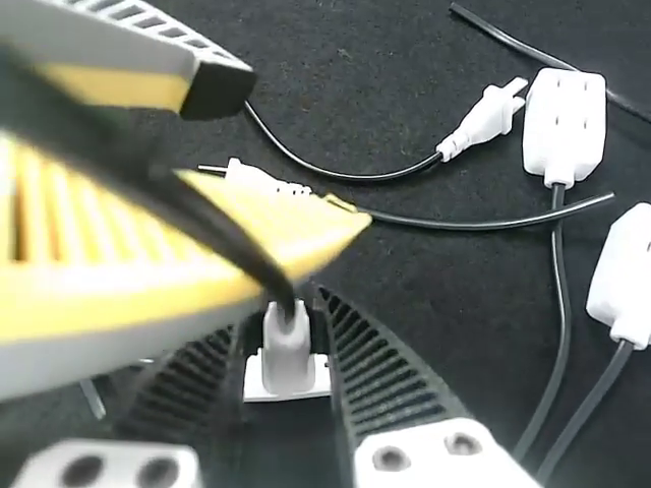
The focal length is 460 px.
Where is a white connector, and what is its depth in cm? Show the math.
Position in the image: (489, 119)
Edge pixels: (464, 150), (523, 79)
Size in pixels = sqrt((523 - 464)^2 + (150 - 79)^2) = 92 px
Real size: about 4.4 cm
Depth = focal length * real size / size in pixels = 460 * 4.4 / 92 = 22.0 cm
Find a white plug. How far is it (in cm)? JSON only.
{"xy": [620, 287], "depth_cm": 17.3}
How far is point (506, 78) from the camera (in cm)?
24.0
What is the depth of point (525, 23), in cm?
25.7
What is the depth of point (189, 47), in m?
0.094
